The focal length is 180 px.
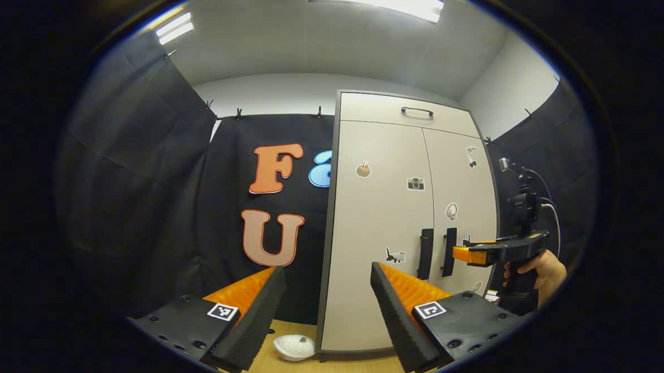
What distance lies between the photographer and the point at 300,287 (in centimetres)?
72.1

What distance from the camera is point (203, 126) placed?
77.1 centimetres

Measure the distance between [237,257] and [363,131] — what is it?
0.86 metres

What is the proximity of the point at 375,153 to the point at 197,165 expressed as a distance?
84.4 centimetres

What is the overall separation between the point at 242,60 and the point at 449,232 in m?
2.97

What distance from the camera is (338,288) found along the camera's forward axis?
0.35 metres

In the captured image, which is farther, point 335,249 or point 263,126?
point 263,126

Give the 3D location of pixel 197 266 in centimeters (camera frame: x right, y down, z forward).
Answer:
(-64.8, 44.7, 60.4)

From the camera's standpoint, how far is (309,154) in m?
0.93

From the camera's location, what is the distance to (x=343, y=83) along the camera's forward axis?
2011 mm

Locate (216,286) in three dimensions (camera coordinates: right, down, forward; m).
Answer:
(-0.596, 0.594, 0.647)

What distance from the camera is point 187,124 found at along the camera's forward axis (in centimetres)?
63.5

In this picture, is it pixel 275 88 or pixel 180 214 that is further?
pixel 275 88

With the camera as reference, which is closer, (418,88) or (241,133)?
(241,133)

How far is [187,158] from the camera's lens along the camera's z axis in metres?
0.66

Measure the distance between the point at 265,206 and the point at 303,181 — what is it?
0.767ft

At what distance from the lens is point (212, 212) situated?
735mm
